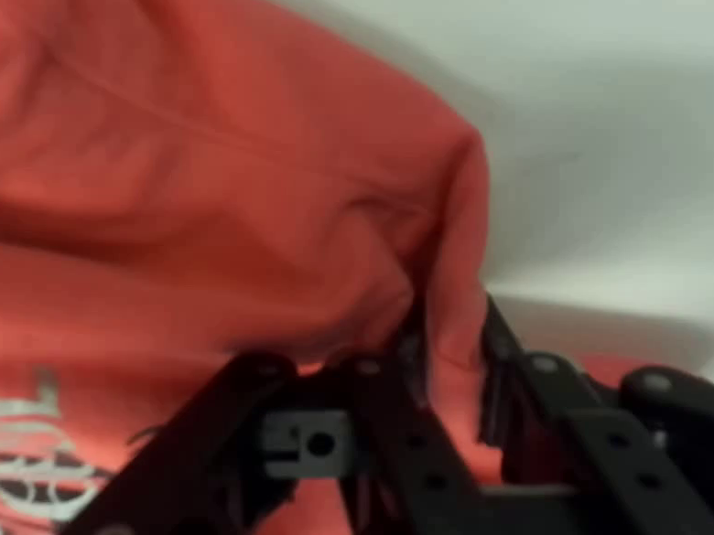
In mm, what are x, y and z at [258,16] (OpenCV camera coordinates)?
(-19, -49, 130)

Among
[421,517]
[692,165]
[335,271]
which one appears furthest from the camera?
[692,165]

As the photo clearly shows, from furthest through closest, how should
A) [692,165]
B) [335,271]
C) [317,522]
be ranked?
1. [692,165]
2. [335,271]
3. [317,522]

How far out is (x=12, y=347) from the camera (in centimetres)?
12.9

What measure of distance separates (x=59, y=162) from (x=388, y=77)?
68 mm

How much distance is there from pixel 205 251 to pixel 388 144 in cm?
4.5

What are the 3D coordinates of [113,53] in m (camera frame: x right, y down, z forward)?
(-0.047, -0.041, 0.126)

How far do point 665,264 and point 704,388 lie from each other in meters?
0.068

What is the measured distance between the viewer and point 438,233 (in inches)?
6.01

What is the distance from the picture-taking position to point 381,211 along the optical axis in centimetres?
14.7

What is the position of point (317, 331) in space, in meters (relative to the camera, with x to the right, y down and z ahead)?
(-0.009, 0.014, 0.146)

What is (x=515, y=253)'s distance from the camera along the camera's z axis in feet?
0.582

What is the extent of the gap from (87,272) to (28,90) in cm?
3.7

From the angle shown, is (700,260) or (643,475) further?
(700,260)

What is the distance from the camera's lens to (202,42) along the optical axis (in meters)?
0.129

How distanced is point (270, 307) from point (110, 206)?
0.039 m

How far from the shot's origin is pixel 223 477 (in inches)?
3.93

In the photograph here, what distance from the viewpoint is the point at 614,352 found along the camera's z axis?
199mm

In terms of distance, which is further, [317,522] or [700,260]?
[700,260]

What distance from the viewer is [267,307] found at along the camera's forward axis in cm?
14.1

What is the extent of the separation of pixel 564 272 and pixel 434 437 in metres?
0.096

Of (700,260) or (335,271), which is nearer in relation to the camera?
(335,271)

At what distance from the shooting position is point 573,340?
0.642 feet
